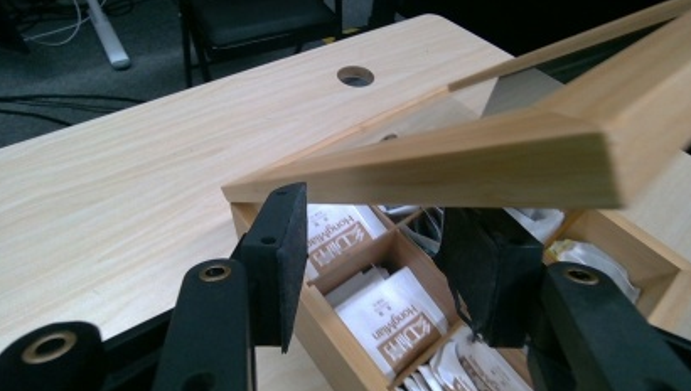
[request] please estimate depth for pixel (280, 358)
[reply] 25.5 centimeters.
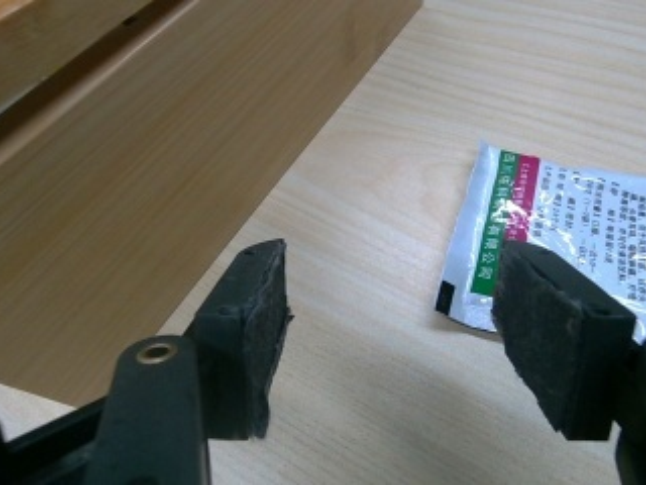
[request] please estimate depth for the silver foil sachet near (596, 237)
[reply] 13.3 centimeters.
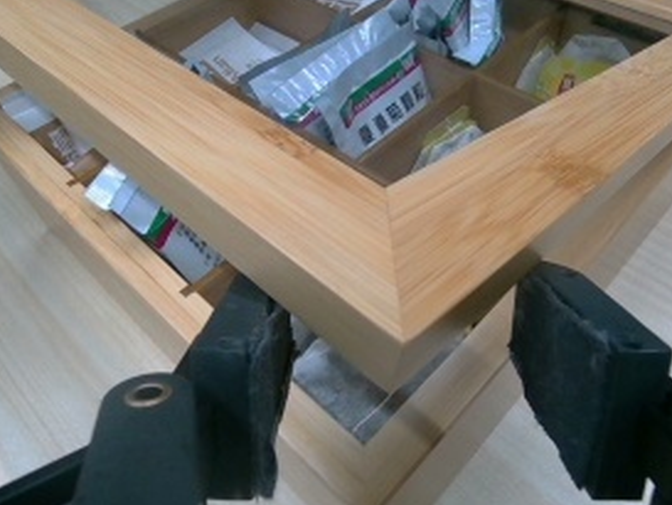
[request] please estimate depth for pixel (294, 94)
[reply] 19.7 centimeters.
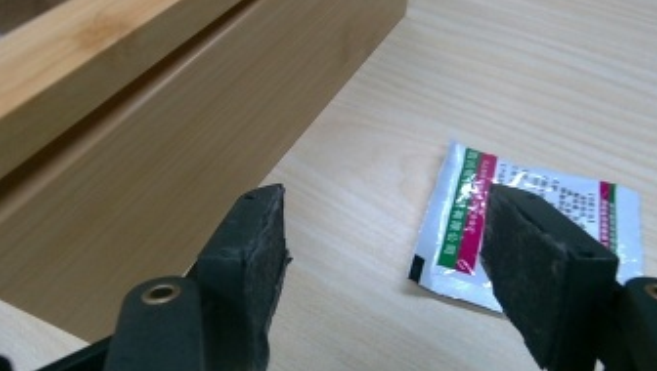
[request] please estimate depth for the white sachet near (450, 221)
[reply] 16.8 centimeters.
